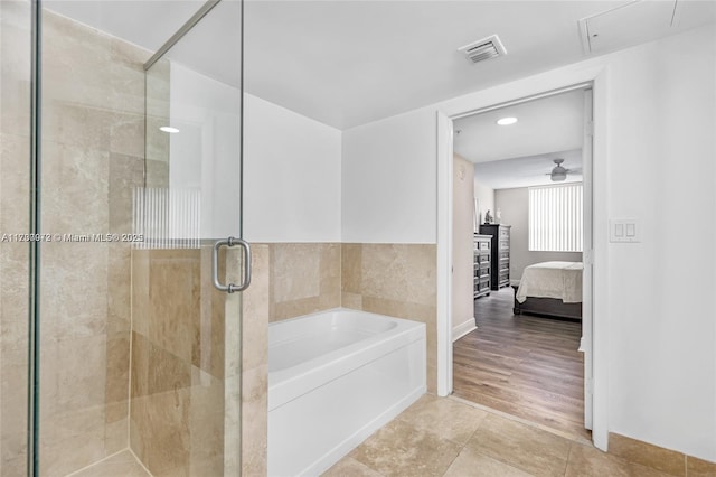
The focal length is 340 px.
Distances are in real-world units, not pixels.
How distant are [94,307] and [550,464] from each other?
98.1 inches

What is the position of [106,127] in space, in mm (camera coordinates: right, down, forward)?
(-1298, -575, 1743)

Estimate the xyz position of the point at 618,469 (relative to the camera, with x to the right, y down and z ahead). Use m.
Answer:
(1.32, 1.17, 1.71)

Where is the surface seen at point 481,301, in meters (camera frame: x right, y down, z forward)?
(2.22, 1.14, 6.07)

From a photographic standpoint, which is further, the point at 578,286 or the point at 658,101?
the point at 578,286

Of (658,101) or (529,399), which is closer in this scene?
(658,101)

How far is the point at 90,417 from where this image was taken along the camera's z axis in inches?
66.5

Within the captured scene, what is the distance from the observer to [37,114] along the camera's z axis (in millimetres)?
1338

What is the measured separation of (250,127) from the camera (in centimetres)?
249

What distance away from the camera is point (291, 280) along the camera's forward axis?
9.12 feet

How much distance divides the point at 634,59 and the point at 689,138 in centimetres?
51

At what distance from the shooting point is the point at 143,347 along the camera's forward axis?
1.70 metres

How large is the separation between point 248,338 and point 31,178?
3.23 feet

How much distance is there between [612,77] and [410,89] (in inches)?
45.7

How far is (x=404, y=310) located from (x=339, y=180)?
1.36 m

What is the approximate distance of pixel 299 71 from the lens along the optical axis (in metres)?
2.12

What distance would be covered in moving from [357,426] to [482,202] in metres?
6.81

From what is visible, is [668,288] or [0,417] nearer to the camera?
[0,417]

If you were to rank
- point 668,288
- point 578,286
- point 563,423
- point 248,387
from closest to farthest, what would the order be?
point 248,387 < point 668,288 < point 563,423 < point 578,286

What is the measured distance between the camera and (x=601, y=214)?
188 centimetres

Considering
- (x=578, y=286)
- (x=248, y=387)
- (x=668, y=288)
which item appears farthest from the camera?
(x=578, y=286)

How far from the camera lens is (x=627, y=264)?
71.7 inches

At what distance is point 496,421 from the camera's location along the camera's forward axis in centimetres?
216
